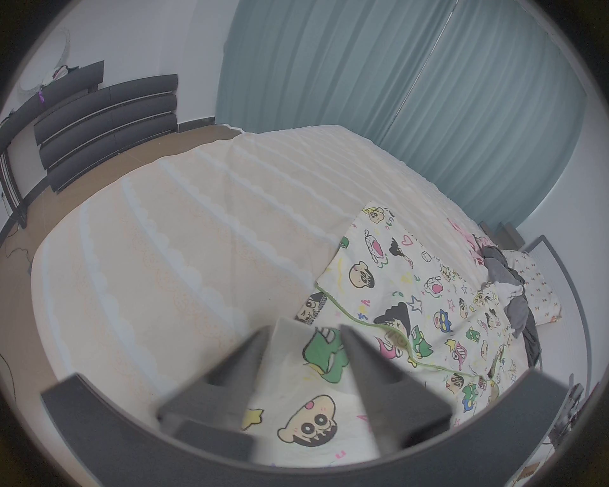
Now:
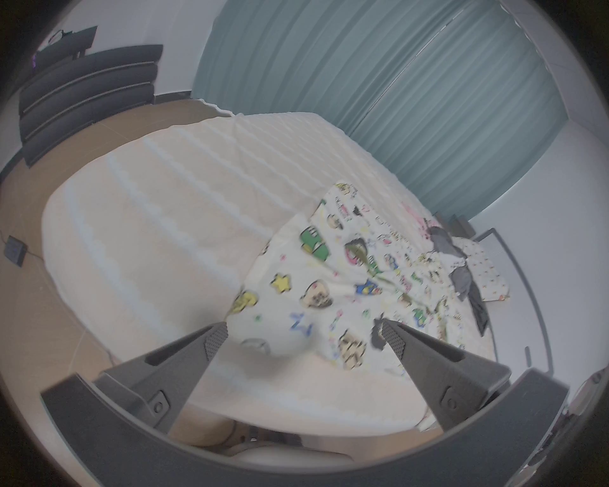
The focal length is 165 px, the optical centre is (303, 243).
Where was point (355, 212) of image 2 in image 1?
[392, 250]
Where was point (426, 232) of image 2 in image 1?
[478, 255]
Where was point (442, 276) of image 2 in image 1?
[499, 314]
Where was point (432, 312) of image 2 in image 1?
[486, 378]
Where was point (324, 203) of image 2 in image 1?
[345, 244]
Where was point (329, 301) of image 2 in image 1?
[331, 431]
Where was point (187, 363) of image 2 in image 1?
on the gripper
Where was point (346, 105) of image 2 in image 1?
[371, 113]
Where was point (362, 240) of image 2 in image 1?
[402, 305]
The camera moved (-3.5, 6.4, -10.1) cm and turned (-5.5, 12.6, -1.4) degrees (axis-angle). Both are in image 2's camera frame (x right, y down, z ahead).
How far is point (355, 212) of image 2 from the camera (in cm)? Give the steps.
In image 1: (392, 250)
Lens distortion: too large to triangulate
Depth by eye: about 38.4 cm
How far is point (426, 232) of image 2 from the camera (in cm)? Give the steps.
In image 1: (478, 255)
Lens distortion: too large to triangulate
Depth by eye: about 69.1 cm
